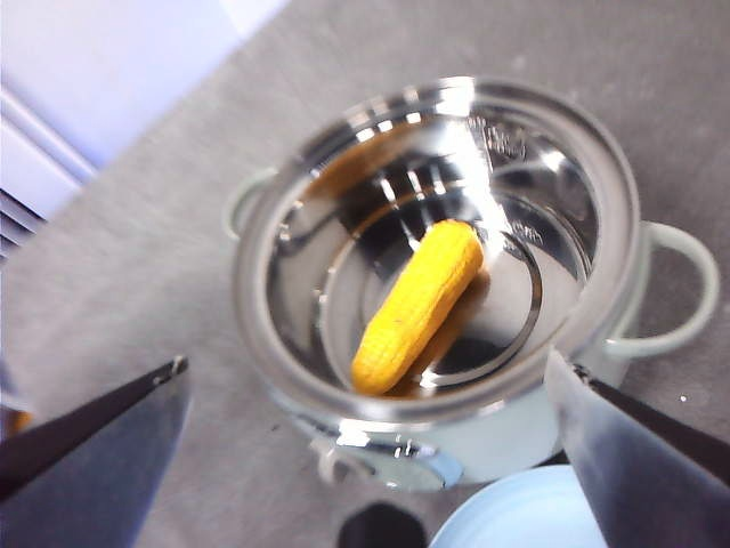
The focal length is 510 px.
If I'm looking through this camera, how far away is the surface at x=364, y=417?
24.7 cm.
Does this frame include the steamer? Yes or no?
Yes.
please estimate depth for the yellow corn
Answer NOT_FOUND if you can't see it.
32.5 cm.
